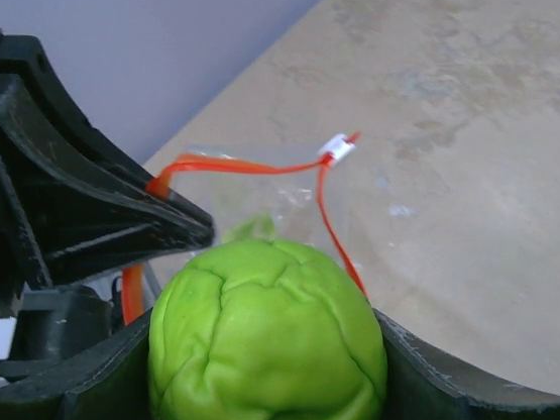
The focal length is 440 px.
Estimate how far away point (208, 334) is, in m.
0.093
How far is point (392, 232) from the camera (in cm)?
40.3
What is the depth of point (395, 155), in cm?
43.8
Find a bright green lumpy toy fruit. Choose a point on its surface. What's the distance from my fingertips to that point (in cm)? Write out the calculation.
Where the fingertips would meet: pixel (267, 316), depth ≈ 14.6 cm
Bright green lumpy toy fruit: pixel (267, 358), depth ≈ 8.8 cm
Forward = object depth − fingertip depth = 8.8 − 14.6 = -5.8 cm
Right of the fingertips ≈ 0.1 cm
Down from the fingertips ≈ -0.6 cm
Straight-line distance = √(forward² + right² + down²) = √((-5.8)² + 0.1² + (-0.6)²) = 5.8 cm
